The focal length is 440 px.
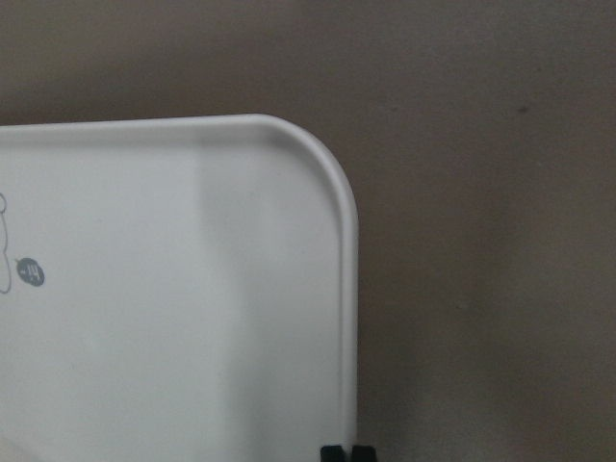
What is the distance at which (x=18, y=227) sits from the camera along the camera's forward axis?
0.238 metres

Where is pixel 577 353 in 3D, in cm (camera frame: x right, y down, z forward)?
(12.6, 5.8, 20.8)

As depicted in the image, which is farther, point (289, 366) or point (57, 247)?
point (57, 247)

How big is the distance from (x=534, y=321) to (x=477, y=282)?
0.032 meters

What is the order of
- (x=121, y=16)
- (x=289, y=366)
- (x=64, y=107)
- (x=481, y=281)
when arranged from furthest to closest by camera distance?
(x=64, y=107) → (x=121, y=16) → (x=481, y=281) → (x=289, y=366)

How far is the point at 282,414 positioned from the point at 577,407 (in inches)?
5.57

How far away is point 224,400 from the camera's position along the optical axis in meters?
0.207

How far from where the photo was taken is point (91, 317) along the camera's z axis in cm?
22.7

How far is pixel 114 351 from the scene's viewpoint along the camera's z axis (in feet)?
0.741

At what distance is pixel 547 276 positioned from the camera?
0.204 m

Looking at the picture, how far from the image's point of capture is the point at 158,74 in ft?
0.771

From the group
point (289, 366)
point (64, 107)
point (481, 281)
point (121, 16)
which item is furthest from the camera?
point (64, 107)

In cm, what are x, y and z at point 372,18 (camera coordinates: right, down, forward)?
(2.8, -9.5, 20.1)

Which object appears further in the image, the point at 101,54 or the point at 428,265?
the point at 101,54

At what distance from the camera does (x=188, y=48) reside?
22.8 cm

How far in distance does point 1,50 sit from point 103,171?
0.121 m

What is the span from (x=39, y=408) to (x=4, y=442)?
53 mm

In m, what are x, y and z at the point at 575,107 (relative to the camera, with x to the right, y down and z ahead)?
(0.112, -0.052, 0.187)

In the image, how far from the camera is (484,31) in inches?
7.49

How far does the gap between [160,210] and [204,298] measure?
4.5cm

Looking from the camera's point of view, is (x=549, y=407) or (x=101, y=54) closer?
(x=549, y=407)

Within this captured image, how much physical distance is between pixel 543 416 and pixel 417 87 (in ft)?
0.560

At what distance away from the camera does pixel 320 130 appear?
21.8 centimetres
